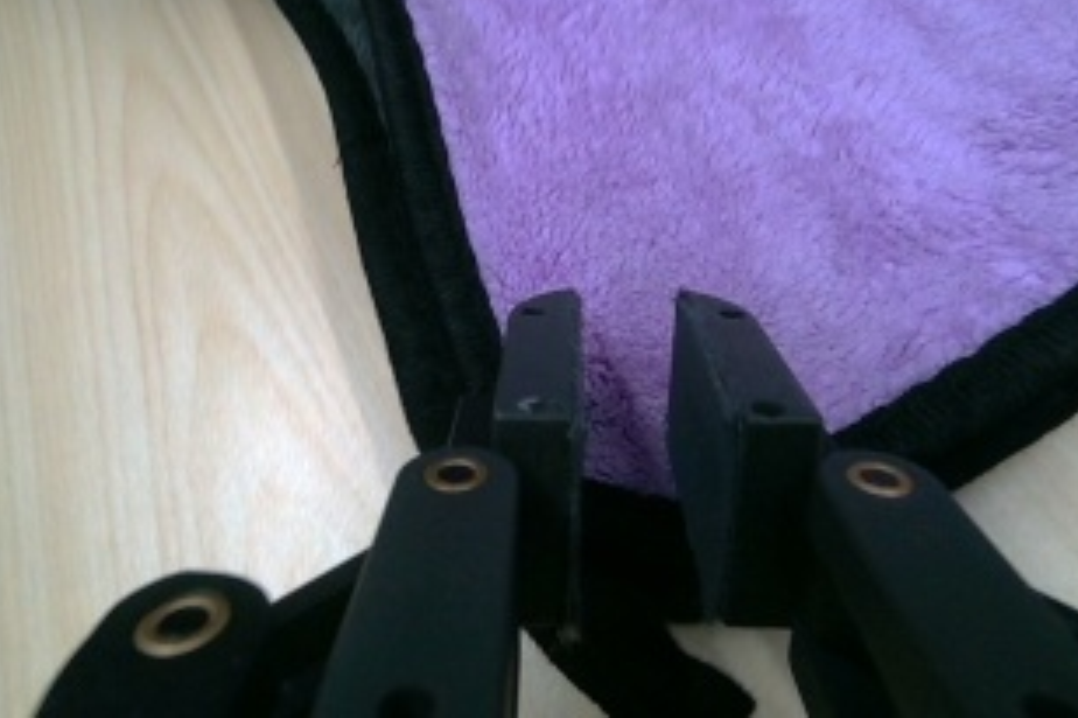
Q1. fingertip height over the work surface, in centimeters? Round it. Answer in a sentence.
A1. The fingertips are 2 centimeters off the work surface.

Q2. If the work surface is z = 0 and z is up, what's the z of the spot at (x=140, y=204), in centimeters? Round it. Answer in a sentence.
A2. The spot at (x=140, y=204) is 0 centimeters above the work surface.

